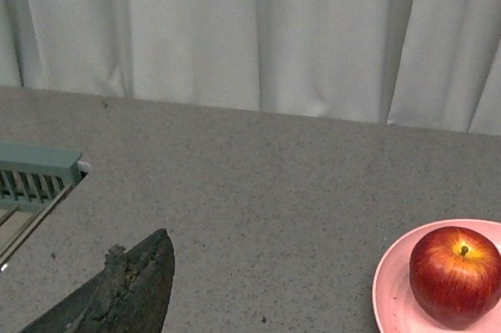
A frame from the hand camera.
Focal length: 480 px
Question: How far must you still advance to be level with the apple in millimeters?
Answer: 208 mm

Question: Identify whether the apple is left or right of the gripper in the image.
Answer: right

